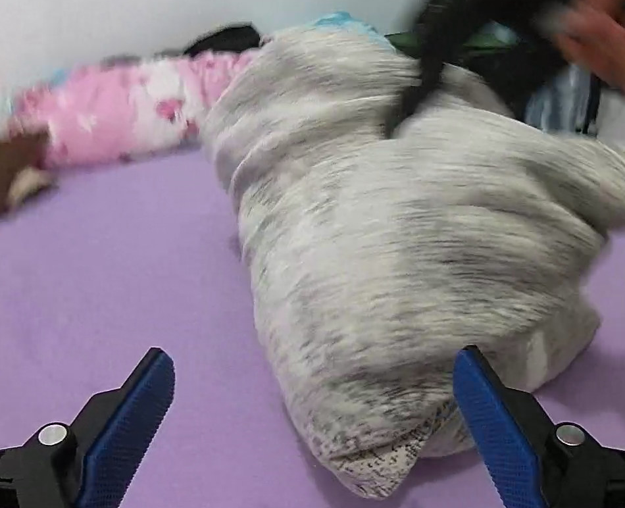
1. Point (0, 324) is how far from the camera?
about 39.7 cm
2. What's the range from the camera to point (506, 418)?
about 8.6 cm
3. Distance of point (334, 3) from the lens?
about 121.5 cm
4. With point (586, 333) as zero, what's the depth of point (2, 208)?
about 32.8 cm
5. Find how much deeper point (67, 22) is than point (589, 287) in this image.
about 50.7 cm
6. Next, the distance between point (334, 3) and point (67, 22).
about 87.2 cm
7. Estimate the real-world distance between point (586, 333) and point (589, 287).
about 9.9 cm
